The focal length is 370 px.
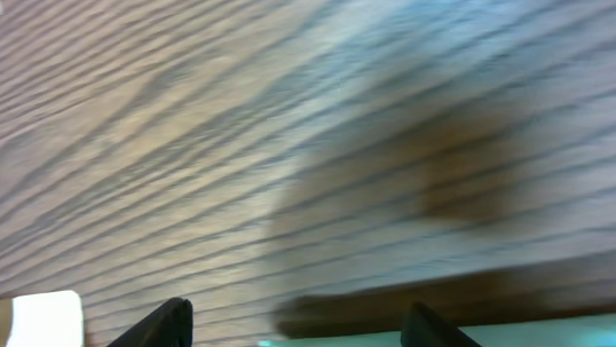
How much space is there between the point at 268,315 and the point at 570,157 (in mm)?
117

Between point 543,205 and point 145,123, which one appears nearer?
point 543,205

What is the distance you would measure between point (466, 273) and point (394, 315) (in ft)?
0.096

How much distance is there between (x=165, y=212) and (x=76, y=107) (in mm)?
62

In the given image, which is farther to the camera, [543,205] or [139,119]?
[139,119]

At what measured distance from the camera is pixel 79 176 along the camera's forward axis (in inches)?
6.60

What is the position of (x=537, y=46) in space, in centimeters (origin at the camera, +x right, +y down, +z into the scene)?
(6.3, -3.5, 10.4)

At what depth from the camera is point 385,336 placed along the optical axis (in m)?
0.132

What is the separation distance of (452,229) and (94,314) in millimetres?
173

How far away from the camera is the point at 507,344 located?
11.7cm

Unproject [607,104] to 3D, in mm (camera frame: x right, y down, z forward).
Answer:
(80, -18, 101)

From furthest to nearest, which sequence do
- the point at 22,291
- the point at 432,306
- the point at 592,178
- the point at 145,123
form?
the point at 22,291
the point at 145,123
the point at 432,306
the point at 592,178

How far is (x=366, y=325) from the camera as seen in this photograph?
5.30 inches

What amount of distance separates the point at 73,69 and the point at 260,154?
9.4 centimetres

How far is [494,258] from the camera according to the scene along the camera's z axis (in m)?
0.117

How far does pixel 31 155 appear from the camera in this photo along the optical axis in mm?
176

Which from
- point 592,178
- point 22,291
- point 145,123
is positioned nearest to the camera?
point 592,178

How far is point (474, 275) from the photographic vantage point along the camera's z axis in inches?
4.70

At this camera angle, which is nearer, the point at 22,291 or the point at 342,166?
the point at 342,166

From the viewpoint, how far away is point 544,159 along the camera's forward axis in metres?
0.108

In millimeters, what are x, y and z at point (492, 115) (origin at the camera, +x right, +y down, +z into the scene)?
(54, -17, 110)

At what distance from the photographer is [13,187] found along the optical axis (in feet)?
0.603

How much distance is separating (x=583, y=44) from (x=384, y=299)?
9.6 cm
